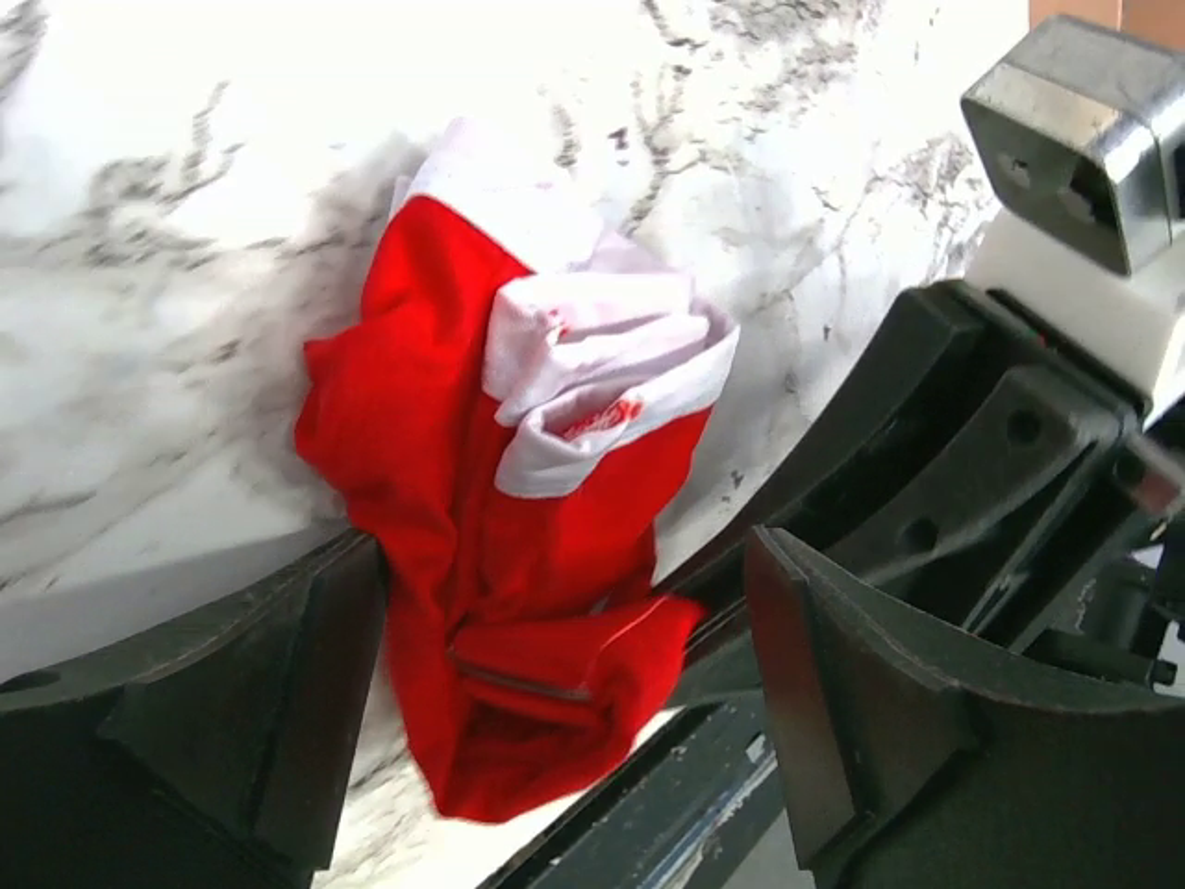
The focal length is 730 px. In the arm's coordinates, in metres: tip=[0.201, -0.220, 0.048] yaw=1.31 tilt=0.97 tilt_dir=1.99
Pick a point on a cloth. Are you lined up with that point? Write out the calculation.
Cloth: pixel (504, 421)
Spot straight below the gripper: (514, 524)
Error right in the picture ≈ -0.002 m
Error up in the picture ≈ 0.024 m
Picture right, in the arm's axes = (cos(yaw), sin(yaw)) = (cos(1.31), sin(1.31)) = (0.258, 0.966)
Picture up, in the arm's axes = (-sin(yaw), cos(yaw)) = (-0.966, 0.258)
Move = error right * picture right + error up * picture up = -0.002 * (0.258, 0.966) + 0.024 * (-0.966, 0.258) = (-0.024, 0.004) m
Target = tip + move = (0.201, -0.220) + (-0.024, 0.004) = (0.177, -0.216) m
Distance to move = sqrt((-0.024)^2 + 0.004^2) = 0.024 m
Lined up (within 0.02 m)? 0.024 >= 0.02, so no
